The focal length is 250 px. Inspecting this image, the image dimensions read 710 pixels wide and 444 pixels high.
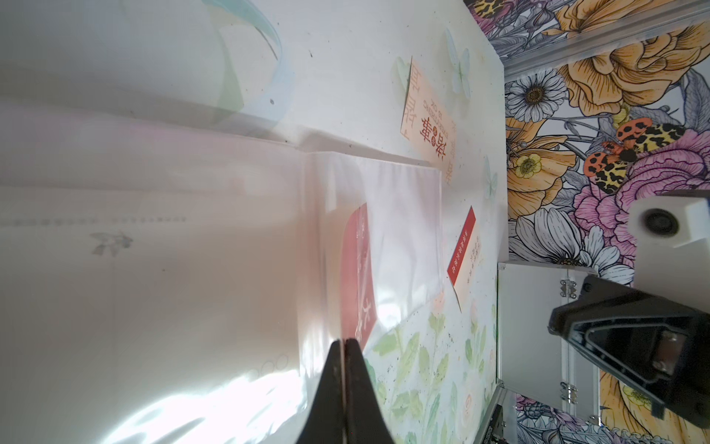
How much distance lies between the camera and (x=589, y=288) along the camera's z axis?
0.213 metres

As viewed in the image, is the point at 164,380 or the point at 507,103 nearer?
the point at 164,380

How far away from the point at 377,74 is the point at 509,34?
19.96 inches

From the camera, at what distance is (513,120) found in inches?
26.73

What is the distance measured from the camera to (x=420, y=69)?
0.297 metres

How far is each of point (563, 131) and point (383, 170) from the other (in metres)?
0.656

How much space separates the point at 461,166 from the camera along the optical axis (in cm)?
39.5

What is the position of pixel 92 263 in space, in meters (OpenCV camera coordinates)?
(-0.089, 0.016, 0.086)

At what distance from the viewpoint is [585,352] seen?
0.188 metres

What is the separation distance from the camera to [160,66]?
11.1cm

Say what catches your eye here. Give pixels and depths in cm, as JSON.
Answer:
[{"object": "cream photo card", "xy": [428, 115], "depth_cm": 30.6}, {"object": "red-striped card", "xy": [463, 254], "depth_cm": 39.5}]

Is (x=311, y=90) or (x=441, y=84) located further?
(x=441, y=84)

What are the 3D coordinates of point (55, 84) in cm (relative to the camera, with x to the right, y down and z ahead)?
(-10.3, -4.3, 8.8)

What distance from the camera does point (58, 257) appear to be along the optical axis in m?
0.081

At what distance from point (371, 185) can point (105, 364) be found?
0.172 m

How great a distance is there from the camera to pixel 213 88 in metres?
0.127

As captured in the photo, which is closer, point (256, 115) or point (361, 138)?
point (256, 115)
